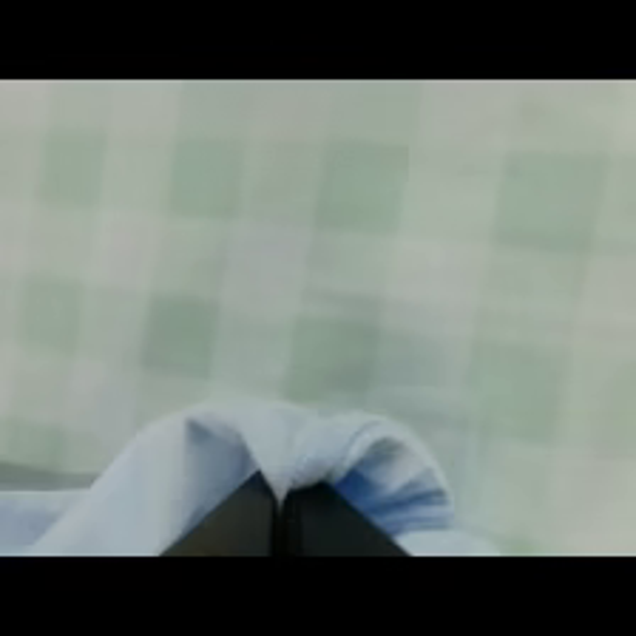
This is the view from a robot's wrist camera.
Is the spot at pixel <540, 291> located more distant from the camera compared to the spot at pixel <217, 171>?
no
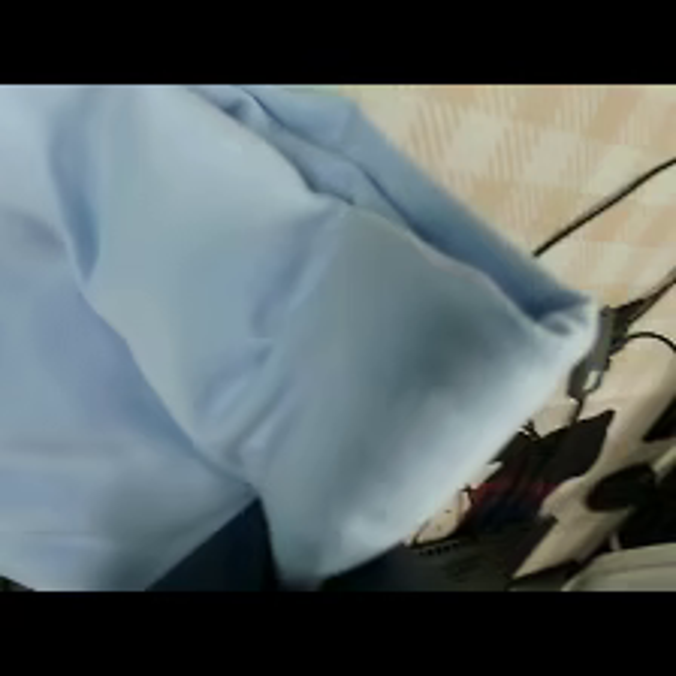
Is the spot at pixel <538, 493> located more distant from the camera compared to the spot at pixel <478, 176>?
yes
